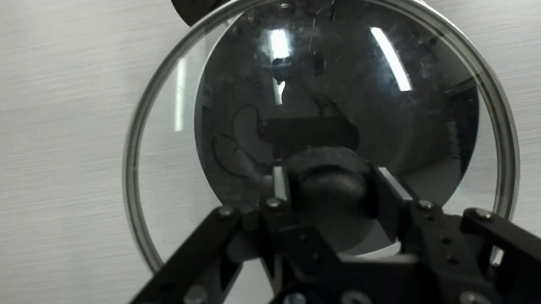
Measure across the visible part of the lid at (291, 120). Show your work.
True size ≈ 24.3 cm
Endpoints: (126, 146), (501, 89)
Apparent size = √((501 - 126)² + (146 - 89)²) = 379 px
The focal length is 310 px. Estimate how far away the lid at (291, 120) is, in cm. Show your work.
Distance = focal length · true size / apparent size = 310 · 24.3 / 379 = 19.9 cm
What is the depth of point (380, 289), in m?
0.086
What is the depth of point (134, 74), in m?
0.376
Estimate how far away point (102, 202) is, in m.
0.413
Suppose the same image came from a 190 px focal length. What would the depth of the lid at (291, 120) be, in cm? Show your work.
Distance = focal length · true size / apparent size = 190 · 24.3 / 379 = 12.2 cm
